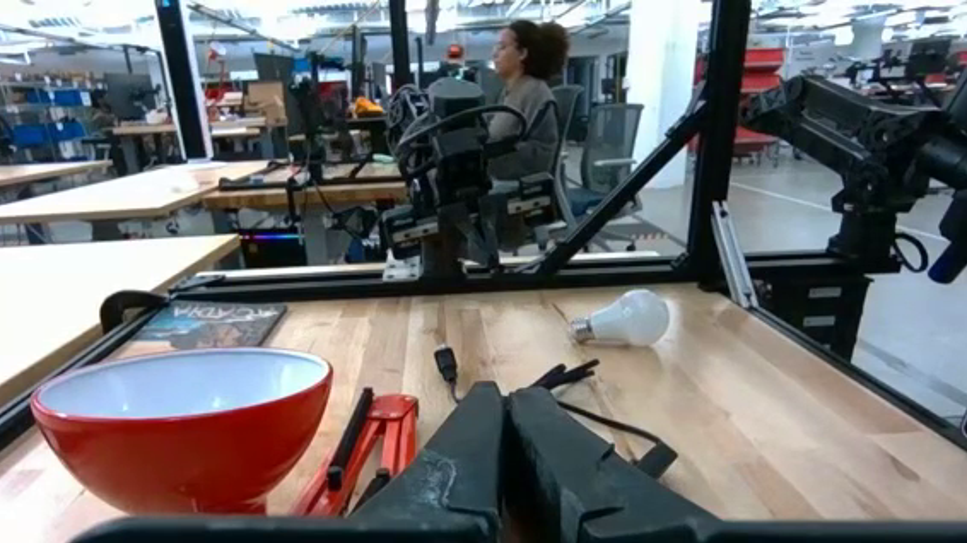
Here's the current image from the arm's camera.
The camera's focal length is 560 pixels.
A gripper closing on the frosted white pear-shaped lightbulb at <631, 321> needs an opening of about 0.05 metres.
